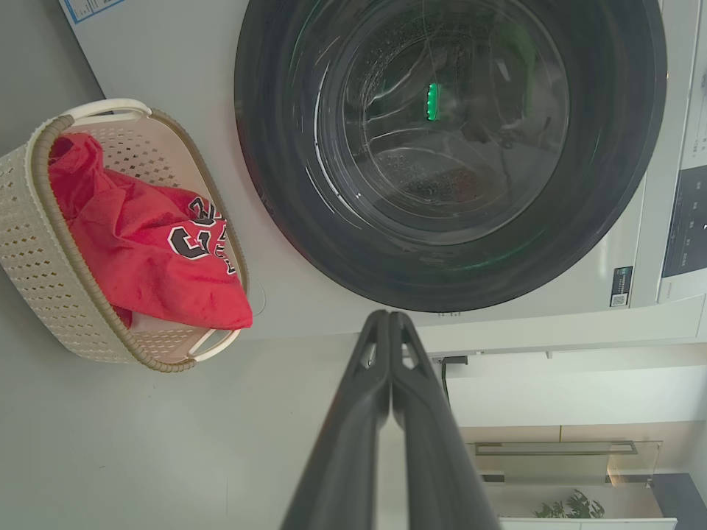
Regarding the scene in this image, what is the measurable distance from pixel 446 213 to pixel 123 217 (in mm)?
381

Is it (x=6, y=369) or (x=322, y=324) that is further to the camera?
(x=322, y=324)

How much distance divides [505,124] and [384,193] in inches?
6.96

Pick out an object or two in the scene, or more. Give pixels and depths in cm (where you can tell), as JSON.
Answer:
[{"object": "clothes", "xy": [132, 236], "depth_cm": 37.8}, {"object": "basket", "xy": [20, 243]}, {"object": "door", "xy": [448, 148]}]

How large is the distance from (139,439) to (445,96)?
0.603 metres

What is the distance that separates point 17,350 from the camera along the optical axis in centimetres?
37.4

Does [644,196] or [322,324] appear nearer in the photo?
[644,196]

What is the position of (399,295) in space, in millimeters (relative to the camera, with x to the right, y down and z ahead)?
(67, 44, 508)

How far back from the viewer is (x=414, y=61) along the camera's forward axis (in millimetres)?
436

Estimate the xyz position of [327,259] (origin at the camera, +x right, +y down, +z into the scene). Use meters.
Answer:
(-0.034, -0.007, 0.504)

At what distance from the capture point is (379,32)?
41.6cm

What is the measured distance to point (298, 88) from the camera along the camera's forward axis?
43.4cm

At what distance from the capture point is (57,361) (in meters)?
0.410

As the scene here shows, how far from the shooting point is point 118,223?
1.218 ft

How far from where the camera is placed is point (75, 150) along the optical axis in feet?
1.201

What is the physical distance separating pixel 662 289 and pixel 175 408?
2.434 feet

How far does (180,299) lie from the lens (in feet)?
1.403
